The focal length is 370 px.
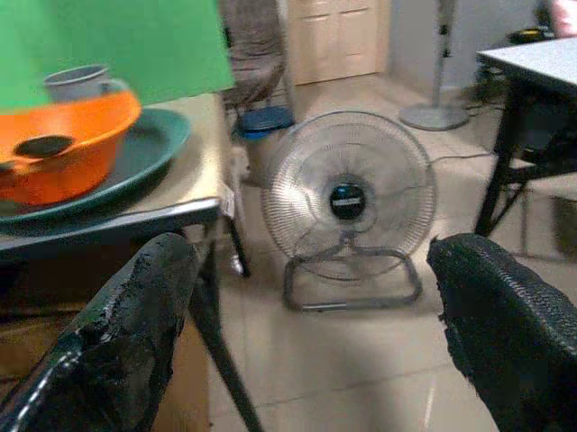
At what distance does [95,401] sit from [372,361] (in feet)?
3.014

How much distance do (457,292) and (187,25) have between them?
0.569 metres

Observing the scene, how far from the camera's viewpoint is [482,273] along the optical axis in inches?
2.96

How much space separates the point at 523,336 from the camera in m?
0.064

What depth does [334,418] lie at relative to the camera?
807 mm

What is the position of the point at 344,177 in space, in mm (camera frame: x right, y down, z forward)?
(136, -83, 884)

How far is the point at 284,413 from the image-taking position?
0.827m

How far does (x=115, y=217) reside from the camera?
304 mm

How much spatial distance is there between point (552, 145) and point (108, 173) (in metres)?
0.938

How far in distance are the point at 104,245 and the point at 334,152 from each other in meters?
0.662

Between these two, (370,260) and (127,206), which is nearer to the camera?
(127,206)

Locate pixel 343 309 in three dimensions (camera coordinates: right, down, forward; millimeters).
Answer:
(152, 269, 1005)

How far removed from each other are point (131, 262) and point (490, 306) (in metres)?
0.075

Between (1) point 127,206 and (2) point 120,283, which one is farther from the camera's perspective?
(1) point 127,206

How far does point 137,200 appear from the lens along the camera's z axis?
32.4 centimetres

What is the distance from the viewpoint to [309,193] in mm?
902

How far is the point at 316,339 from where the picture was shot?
94.5 cm

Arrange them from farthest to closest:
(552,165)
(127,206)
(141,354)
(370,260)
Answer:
1. (370,260)
2. (552,165)
3. (127,206)
4. (141,354)

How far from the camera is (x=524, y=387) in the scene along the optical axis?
6.5cm

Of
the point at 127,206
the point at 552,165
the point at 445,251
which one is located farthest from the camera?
the point at 552,165

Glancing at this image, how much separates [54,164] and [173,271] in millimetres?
249

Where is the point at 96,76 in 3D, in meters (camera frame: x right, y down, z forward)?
(-0.242, -0.170, 0.458)

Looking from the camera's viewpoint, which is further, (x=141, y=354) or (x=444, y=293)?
(x=444, y=293)
